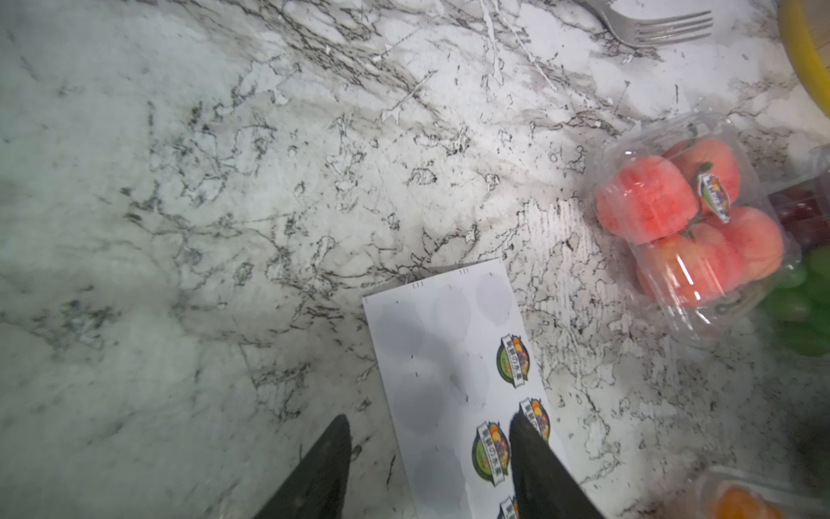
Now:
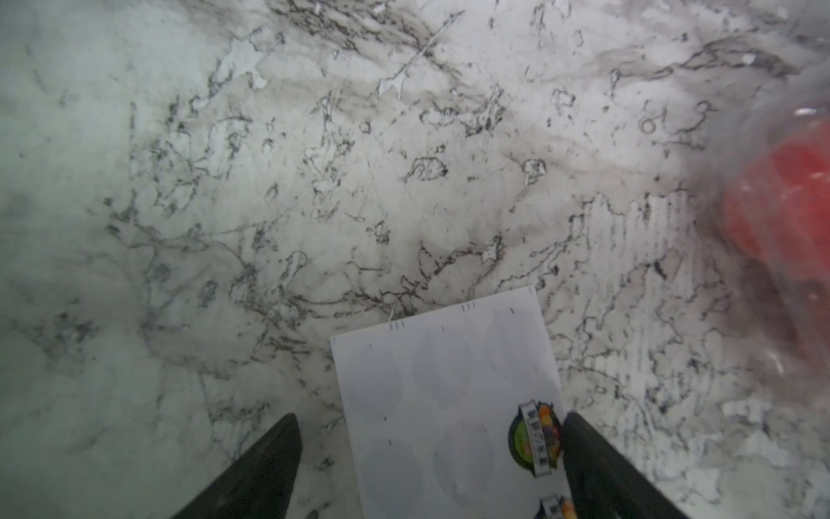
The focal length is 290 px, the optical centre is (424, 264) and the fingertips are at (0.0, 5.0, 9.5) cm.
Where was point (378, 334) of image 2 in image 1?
[403, 293]
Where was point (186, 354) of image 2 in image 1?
[224, 329]
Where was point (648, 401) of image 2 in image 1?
[572, 327]
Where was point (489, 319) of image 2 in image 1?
[477, 280]
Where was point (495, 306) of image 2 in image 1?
[480, 271]
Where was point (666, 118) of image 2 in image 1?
[562, 154]
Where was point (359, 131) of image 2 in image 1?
[369, 145]
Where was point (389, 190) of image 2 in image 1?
[396, 191]
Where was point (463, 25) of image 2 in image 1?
[438, 80]
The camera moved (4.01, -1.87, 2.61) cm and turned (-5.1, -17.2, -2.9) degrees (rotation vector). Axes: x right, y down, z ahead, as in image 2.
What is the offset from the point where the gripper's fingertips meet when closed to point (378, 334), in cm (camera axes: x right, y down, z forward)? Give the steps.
Same point in image 1: (403, 293)
Lens distortion: small
Without the rotation = (403, 293) rotated by (5.1, 17.2, 2.9) degrees = (490, 268)
Shift in x = 490 - 378 = 112 px
Pixels from centre = 490 - 424 = 66 px
Depth = (focal length × move right - pixels from centre × move ahead) / shift = (290 × 4.01 - 66 × 2.61) / 112 = (1162.9 - 172.26) / 112 = 990.64 / 112 = 8.8 cm
Right of the camera = (x - centre x) × depth / focal length = (378 - 424) × 8.8 / 290 = -1.4 cm
Down from the camera = (y - centre y) × depth / focal length = (334 - 264) × 8.8 / 290 = 2.1 cm
From the fingertips = (right, down, depth) - fingertips = (-1.4, 2.1, 8.8) - (0.0, 5.0, 9.5) = (-1.4, -2.9, -0.7) cm
If I closed now, would that point be between the fingertips? no
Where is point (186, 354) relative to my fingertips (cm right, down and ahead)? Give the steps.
Same point in image 1: (224, 329)
Lens distortion: small
Without the rotation = (224, 329) rotated by (5.1, 17.2, 2.9) degrees = (333, 289)
Shift in x = 333 - 186 = 147 px
Pixels from centre = 333 - 424 = -91 px
Depth = (focal length × move right - pixels from centre × move ahead) / shift = (290 × 4.01 - (-91) × 2.61) / 147 = (1162.9 - (-237.51)) / 147 = 1400.41 / 147 = 9.5 cm
Right of the camera ≈ -7.9 cm
Down from the camera ≈ 2.8 cm
From the fingertips = (right, down, depth) - fingertips = (-7.9, 2.8, 9.5) - (0.0, 5.0, 9.5) = (-7.9, -2.2, 0.0) cm
If I closed now, would that point be between the fingertips? no
